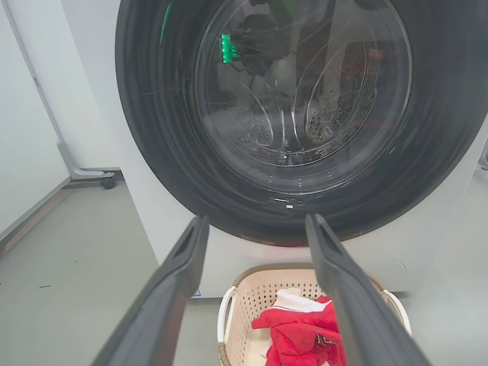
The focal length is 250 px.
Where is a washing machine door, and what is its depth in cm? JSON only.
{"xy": [166, 153], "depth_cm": 36.2}
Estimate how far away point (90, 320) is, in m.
0.562
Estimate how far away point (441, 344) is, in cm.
47.5
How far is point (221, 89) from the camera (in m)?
0.370
